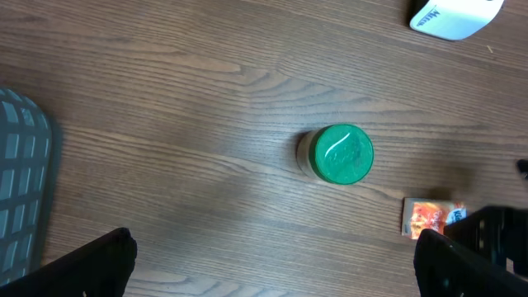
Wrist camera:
### How long does the jar measure from end to end? Answer in a sentence.
Tip to tip, the jar measures about 91 mm.

### Quick check: the jar wider than 90 mm? (Y/N)
N

